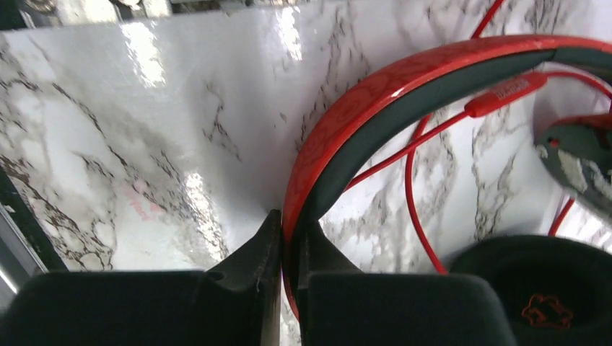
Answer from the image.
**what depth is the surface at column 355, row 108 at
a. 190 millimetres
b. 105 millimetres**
b.

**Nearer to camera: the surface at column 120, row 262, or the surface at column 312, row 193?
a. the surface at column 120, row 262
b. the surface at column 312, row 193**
b.

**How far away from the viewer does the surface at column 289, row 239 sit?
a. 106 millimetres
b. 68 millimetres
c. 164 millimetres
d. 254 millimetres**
a.

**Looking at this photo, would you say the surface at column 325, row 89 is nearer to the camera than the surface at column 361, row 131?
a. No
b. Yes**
a.

